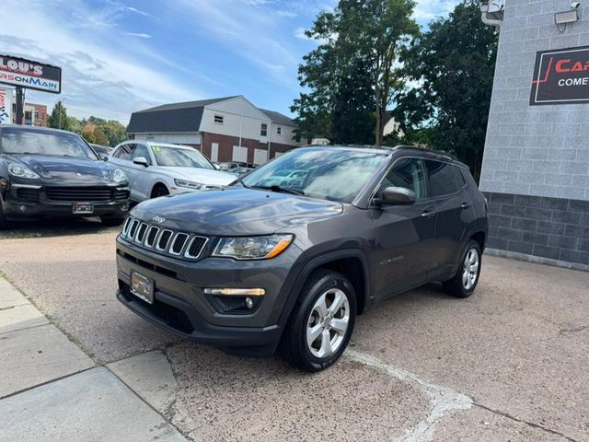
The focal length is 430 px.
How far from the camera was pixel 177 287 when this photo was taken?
2.77 metres

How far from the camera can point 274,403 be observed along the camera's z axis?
2.75 metres

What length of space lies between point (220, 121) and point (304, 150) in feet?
120

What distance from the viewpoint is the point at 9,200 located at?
6.43 m

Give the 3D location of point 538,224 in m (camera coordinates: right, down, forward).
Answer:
(4.70, 0.06, 8.34)

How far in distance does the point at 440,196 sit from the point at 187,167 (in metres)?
5.98

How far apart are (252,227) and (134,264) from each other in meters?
1.01

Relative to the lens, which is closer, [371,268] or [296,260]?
[296,260]

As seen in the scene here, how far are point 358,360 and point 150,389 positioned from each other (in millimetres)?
1565

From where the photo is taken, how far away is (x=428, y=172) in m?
4.55

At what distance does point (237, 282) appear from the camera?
105 inches

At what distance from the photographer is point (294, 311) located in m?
2.89

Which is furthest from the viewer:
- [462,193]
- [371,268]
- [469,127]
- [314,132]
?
[314,132]

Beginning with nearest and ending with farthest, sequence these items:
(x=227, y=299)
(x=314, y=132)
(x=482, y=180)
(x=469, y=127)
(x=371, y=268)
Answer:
1. (x=227, y=299)
2. (x=371, y=268)
3. (x=482, y=180)
4. (x=469, y=127)
5. (x=314, y=132)

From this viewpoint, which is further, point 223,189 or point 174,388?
point 223,189

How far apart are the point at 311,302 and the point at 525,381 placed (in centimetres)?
181

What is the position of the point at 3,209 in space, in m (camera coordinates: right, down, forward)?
(-4.40, -0.17, 6.56)

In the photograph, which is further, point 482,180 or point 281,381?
point 482,180

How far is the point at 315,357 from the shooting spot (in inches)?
120

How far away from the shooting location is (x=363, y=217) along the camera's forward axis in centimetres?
339

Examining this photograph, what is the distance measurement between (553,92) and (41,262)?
8.87 m

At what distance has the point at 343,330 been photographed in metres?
3.25

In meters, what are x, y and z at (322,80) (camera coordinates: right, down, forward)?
(2.27, -11.33, 35.03)
